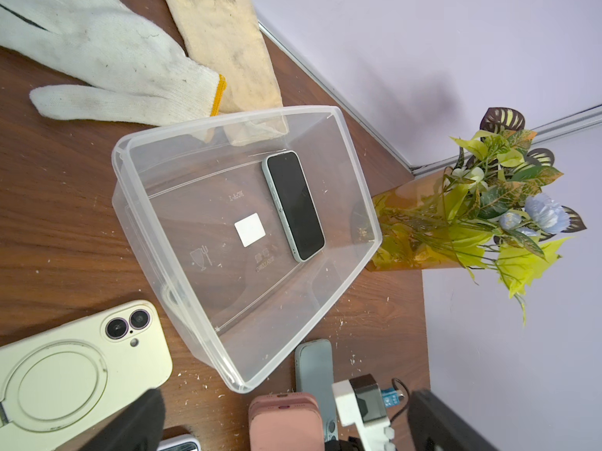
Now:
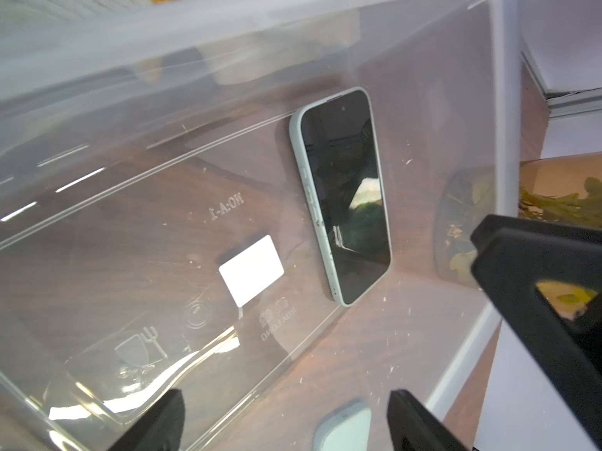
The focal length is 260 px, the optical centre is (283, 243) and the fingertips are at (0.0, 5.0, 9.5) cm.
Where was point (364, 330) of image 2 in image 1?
[316, 285]
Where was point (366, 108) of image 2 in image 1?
[297, 160]
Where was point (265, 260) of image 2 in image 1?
[255, 224]
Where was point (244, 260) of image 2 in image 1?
[245, 222]
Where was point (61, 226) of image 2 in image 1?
[170, 194]
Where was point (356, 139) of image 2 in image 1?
[293, 173]
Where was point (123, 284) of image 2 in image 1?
[193, 224]
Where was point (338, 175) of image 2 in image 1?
[285, 189]
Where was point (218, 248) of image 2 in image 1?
[233, 215]
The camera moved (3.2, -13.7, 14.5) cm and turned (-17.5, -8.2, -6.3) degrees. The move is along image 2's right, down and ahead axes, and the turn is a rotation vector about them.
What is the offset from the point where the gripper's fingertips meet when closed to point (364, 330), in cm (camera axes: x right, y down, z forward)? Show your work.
Match in image 1: (316, 285)
Lens distortion: small
Corrected for the turn = (316, 285) rotated by (17.5, 8.2, 6.3) degrees = (354, 211)
Shift in y = 211 - 330 = -119 px
Pixels from centre = 211 - 243 = -32 px
Depth = (focal length × move down - pixels from centre × move ahead) / shift = (260 × (-13.7) - (-32) × 14.5) / (-119) = (-3562 - (-464)) / (-119) = -3098 / (-119) = 26.0 cm
Right of the camera ≈ 8.1 cm
Down from the camera ≈ 8.1 cm
From the fingertips = (right, down, depth) - fingertips = (8.1, 8.1, 26.0) - (0.0, 5.0, 9.5) = (8.1, 3.1, 16.5) cm
Would closing now pinch that exact spot? no
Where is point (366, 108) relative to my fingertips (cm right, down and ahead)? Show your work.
Match in image 1: (297, 160)
Lens distortion: small
Corrected for the turn = (297, 160) rotated by (17.5, 8.2, 6.3) degrees = (356, 61)
Shift in y = 61 - 108 = -47 px
Pixels from centre = 61 - 243 = -182 px
Depth = (focal length × move down - pixels from centre × move ahead) / shift = (260 × (-13.7) - (-182) × 14.5) / (-47) = (-3562 - (-2639)) / (-47) = -923 / (-47) = 19.6 cm
Right of the camera ≈ 6.3 cm
Down from the camera ≈ -9.5 cm
From the fingertips = (right, down, depth) - fingertips = (6.3, -9.5, 19.6) - (0.0, 5.0, 9.5) = (6.3, -14.5, 10.1) cm
Would closing now pinch that exact spot? no
